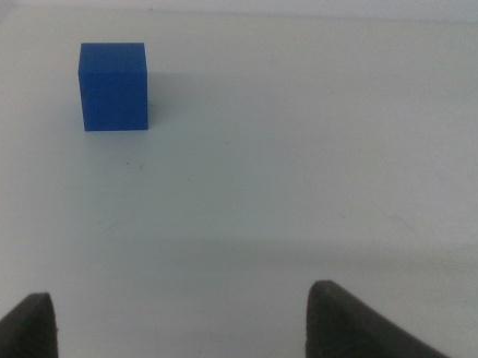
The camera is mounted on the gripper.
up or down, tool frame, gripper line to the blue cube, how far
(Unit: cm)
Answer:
1.1 centimeters up in the wrist view.
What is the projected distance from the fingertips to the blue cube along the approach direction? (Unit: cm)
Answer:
The blue cube: 27.5 centimeters.
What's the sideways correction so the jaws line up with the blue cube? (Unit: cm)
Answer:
It's 4.5 centimeters left.
